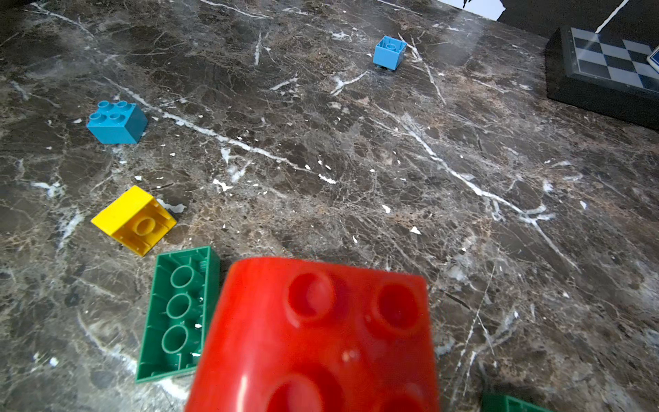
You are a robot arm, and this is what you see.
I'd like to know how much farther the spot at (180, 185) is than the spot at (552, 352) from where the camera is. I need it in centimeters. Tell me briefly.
Just about 5.1 centimeters.
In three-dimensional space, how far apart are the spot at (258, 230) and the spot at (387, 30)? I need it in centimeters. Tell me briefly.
Straight line: 37.3 centimeters.
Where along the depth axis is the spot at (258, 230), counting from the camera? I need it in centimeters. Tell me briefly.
The depth is 18.1 centimeters.
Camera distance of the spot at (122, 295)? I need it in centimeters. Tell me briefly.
Roughly 15.3 centimeters from the viewpoint.
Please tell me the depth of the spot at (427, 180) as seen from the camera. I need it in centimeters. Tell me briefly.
Looks like 21.5 centimeters.
